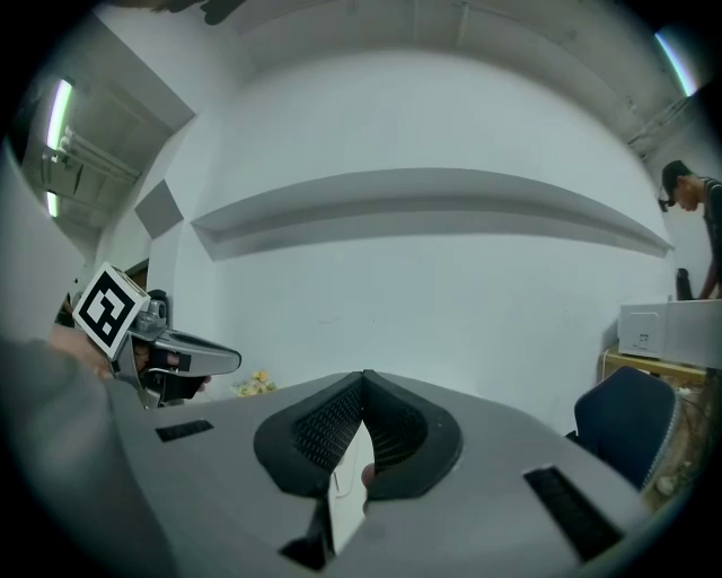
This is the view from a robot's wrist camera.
> Depth-wise, which is further back, the point at 503,338 or the point at 431,141?
The point at 503,338
> How far is the point at 436,315 from where the picture was taken? A rough figure will do.
53cm
> is the point at 351,132 nearer to camera compared to the point at 490,163
Write 1 for yes and 0 for no.
0
> How far from the camera would you say the point at 398,390 is? A rough figure will do.
8cm
> Calculate the distance from the point at 503,338 to the point at 228,196. A rough figure will do.
112cm
> For this image, determine the depth of the point at 228,196. A rough figure will do.
49cm
